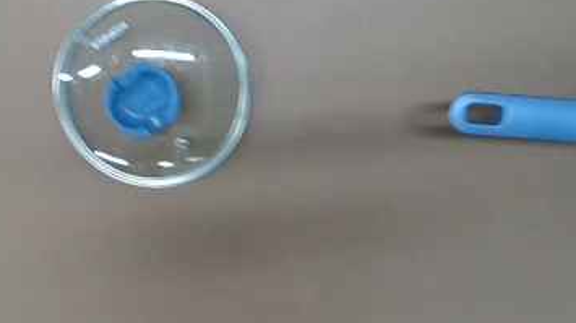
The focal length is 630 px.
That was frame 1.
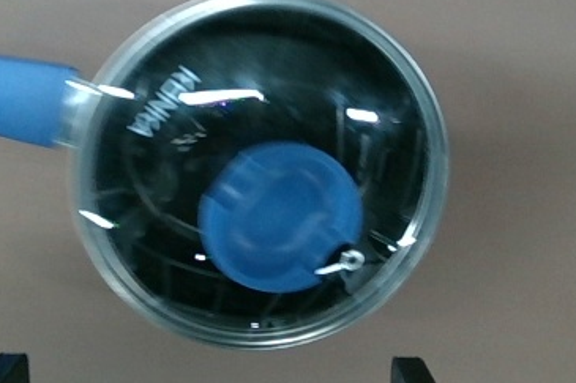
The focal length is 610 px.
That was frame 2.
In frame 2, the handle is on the left.
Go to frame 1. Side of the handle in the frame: right.
